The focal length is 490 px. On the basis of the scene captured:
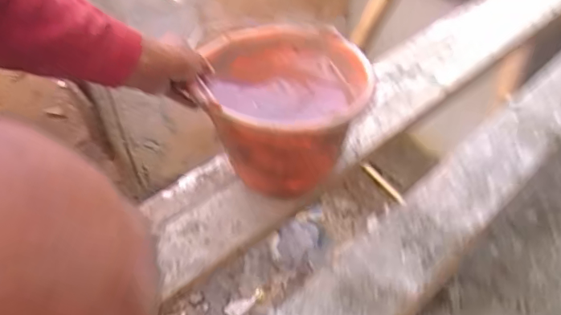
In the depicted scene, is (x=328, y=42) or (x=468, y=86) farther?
(x=468, y=86)

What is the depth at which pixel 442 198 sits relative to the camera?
66.4 cm

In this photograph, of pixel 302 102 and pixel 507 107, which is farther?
pixel 507 107

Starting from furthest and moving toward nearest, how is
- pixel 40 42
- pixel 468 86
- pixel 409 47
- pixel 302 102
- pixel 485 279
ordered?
pixel 409 47, pixel 468 86, pixel 485 279, pixel 302 102, pixel 40 42

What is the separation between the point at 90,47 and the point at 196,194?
0.288 meters

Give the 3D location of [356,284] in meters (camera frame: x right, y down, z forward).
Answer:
(0.090, 0.149, 0.576)

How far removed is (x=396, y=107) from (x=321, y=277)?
1.231ft

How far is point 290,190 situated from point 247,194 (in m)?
0.064

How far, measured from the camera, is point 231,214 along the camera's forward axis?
66.9cm

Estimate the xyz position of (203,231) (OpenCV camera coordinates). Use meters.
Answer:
(-0.102, 0.099, 0.650)

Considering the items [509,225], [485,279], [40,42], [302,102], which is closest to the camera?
[40,42]

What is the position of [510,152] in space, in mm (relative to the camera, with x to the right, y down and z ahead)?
(334, -8, 707)

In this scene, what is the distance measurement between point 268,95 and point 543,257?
18.94 inches

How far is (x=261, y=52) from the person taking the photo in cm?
73.3

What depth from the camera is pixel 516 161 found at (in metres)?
0.698

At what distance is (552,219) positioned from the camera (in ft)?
2.590

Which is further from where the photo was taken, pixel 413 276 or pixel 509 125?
pixel 509 125

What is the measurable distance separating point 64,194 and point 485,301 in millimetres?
670

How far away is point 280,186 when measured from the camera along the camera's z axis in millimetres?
672

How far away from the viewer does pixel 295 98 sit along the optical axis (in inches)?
25.82

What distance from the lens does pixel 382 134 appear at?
0.800 metres

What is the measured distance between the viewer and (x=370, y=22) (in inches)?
85.80

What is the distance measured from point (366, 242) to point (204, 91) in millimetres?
276
